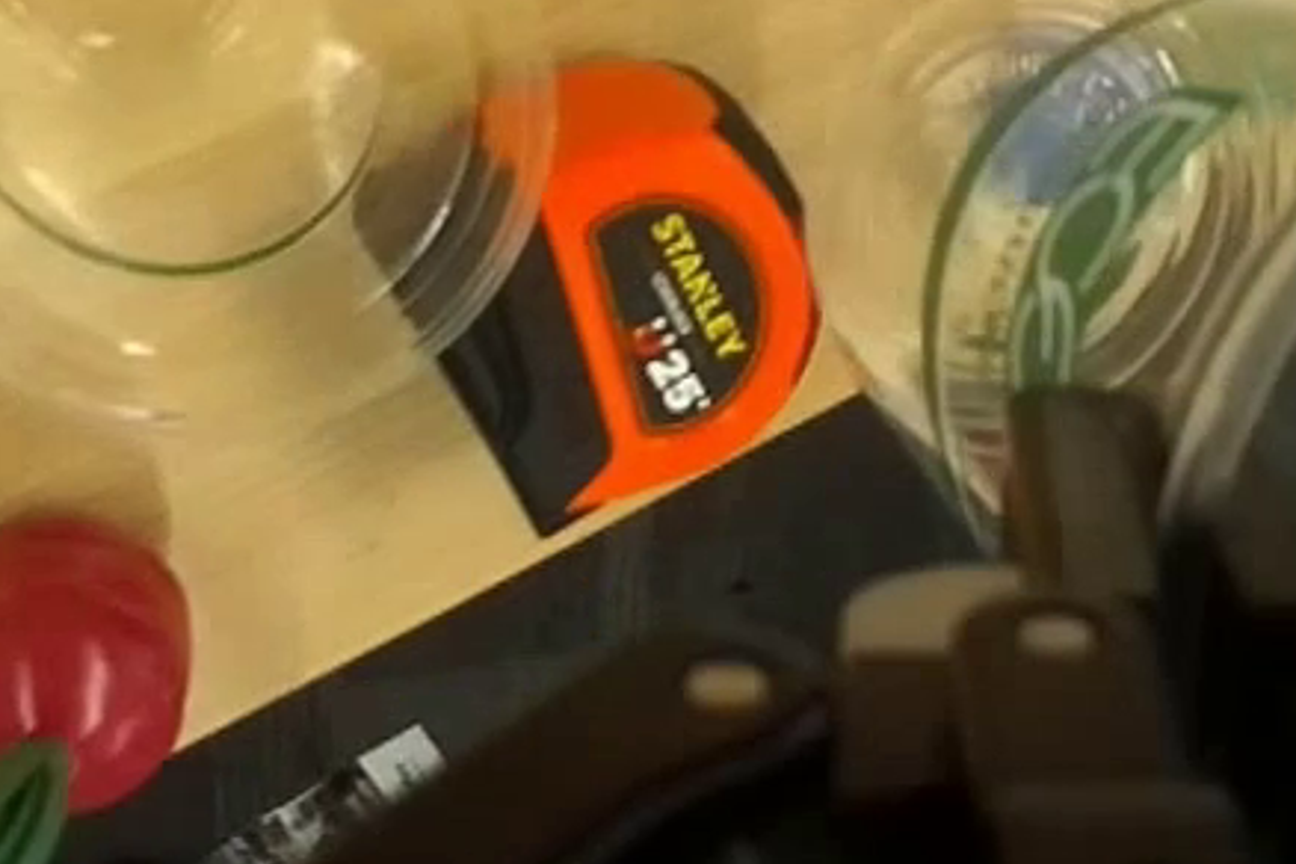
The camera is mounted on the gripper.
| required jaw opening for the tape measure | 59 millimeters |
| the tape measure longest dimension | 89 millimeters |
